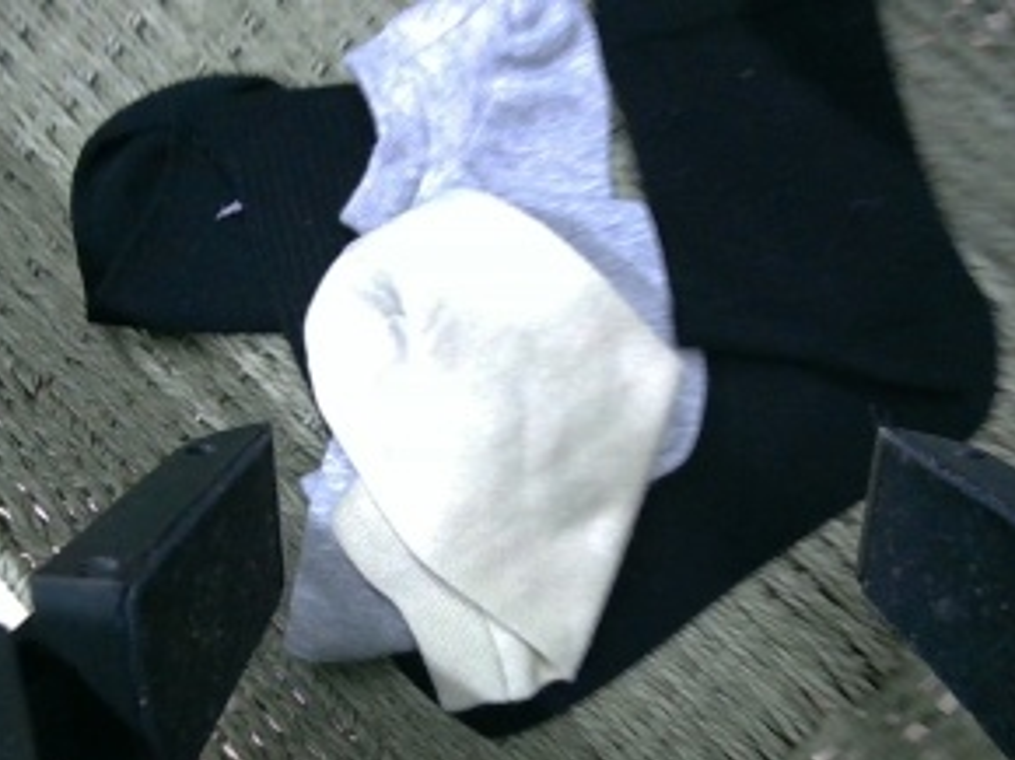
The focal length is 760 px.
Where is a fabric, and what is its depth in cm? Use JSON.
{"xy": [495, 376], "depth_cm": 17.1}
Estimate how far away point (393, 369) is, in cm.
17.6
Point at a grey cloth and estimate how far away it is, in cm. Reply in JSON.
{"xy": [477, 75], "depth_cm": 19.4}
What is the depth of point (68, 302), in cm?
22.9
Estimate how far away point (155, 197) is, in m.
0.214
